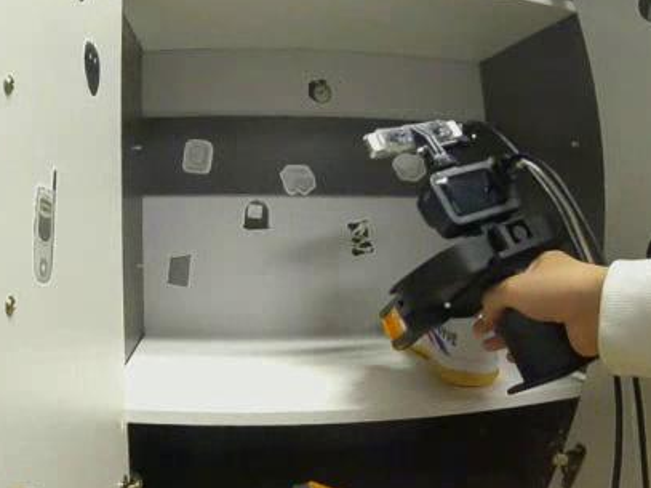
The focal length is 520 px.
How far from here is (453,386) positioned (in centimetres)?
47.5

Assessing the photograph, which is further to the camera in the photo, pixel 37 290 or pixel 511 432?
pixel 511 432

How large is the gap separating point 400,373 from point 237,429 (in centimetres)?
26.4

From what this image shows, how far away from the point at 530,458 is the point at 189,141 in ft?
2.01

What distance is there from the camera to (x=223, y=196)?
64.3 cm

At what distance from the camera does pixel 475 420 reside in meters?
0.68

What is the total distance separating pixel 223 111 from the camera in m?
0.64

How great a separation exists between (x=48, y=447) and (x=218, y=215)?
1.539ft

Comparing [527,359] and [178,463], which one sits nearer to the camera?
[527,359]

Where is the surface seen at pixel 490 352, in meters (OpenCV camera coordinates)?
(0.163, 0.112, 0.463)

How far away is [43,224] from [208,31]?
1.494ft

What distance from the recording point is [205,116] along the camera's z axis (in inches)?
24.86

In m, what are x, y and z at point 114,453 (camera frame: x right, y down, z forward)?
(-0.149, 0.182, 0.332)

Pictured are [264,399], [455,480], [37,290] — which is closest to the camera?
[37,290]

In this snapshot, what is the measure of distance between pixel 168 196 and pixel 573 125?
0.50m

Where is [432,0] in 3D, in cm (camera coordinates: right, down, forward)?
(13.6, -28.9, 49.1)

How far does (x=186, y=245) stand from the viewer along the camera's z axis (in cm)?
63.5

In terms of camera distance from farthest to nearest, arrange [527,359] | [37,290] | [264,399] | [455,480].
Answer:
1. [455,480]
2. [264,399]
3. [527,359]
4. [37,290]

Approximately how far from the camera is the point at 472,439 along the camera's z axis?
2.209 feet

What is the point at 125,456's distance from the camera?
0.38 m

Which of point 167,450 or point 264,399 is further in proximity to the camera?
point 167,450

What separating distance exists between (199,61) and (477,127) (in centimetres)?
39.3

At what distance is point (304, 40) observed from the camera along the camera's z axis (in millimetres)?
620
